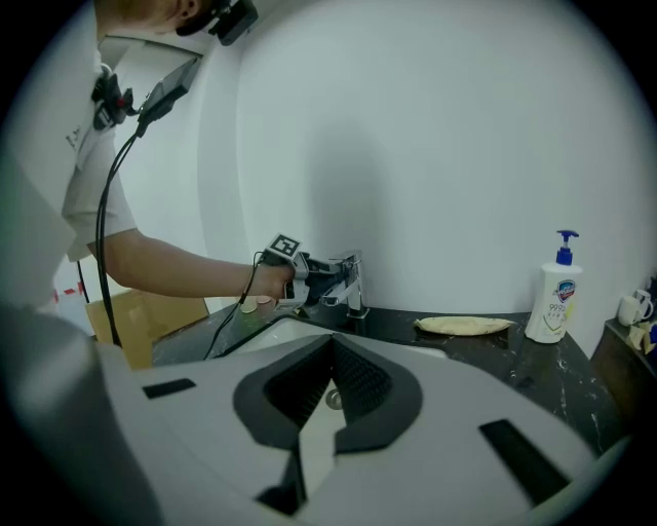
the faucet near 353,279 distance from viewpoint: 35 cm
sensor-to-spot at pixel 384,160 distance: 34 cm
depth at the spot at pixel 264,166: 54 cm
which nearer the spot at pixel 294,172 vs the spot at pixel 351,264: the spot at pixel 351,264
